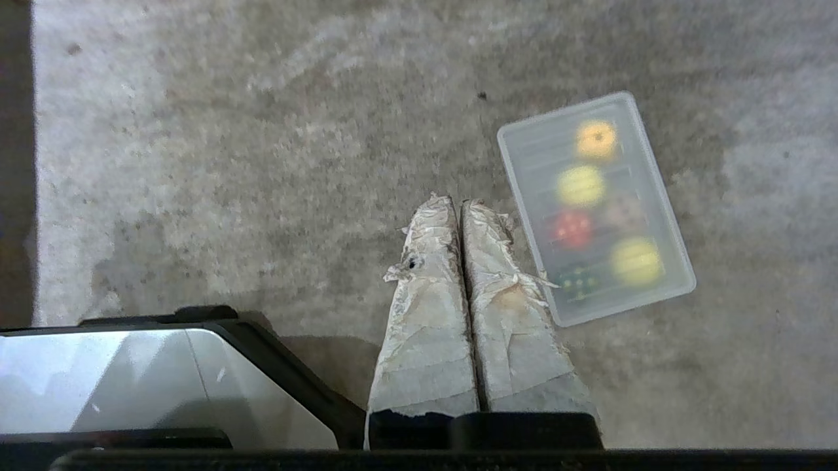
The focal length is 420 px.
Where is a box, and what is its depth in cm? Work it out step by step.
Location: (517, 170)
Endpoints: (563, 107), (627, 310)
Apparent size = sqrt((627 - 563)^2 + (310 - 107)^2) = 213 px
Physical size: about 27.7 cm
Distance = focal length * physical size / apparent size = 420 * 27.7 / 213 = 54.6 cm
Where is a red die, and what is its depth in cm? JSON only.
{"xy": [571, 229], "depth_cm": 56.7}
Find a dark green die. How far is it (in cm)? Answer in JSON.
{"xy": [579, 282], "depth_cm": 56.1}
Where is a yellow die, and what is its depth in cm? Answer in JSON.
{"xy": [596, 139], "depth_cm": 56.6}
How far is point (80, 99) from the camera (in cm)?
68.8
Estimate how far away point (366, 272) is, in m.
0.64
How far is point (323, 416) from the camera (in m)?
0.39
